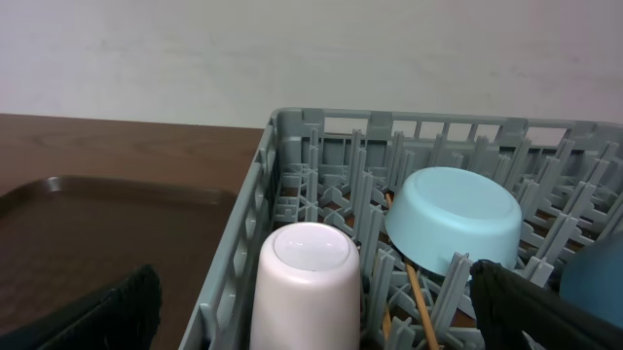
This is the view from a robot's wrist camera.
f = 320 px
The dark brown serving tray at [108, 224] sideways from the fingers: how far in inches?
Answer:
left: 9.1
how far the pink cup from gripper fingers
Measure in inches. Digits only.
Answer:
2.5
In a straight line, how far is the grey rack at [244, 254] from the fingertips in inches? Digits only.
Answer:
6.2
how far do I still have to push forward to be even with the dark brown serving tray
Measure in inches. Digits only.
Answer:
9.1
